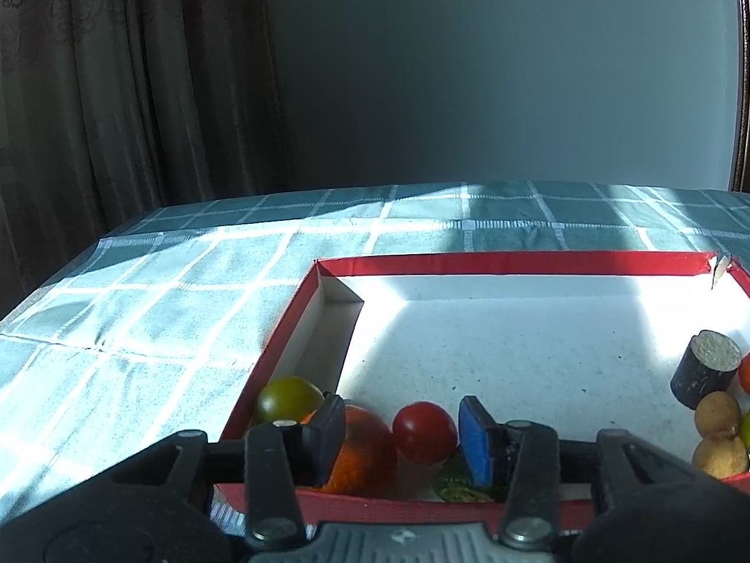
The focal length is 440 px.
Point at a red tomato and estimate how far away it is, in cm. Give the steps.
Pixel: (422, 428)
Opposite edges: (414, 402), (434, 463)
Apparent size = sqrt((434 - 414)**2 + (463 - 402)**2) = 64 px
Physical size ~ 2.7 cm
Distance from the camera = focal length * physical size / apparent size = 440 * 2.7 / 64 = 18.6 cm
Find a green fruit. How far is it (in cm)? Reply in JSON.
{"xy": [293, 398], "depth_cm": 19.3}
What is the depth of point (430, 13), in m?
0.911
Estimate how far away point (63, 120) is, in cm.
58.8
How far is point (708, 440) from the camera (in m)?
0.155
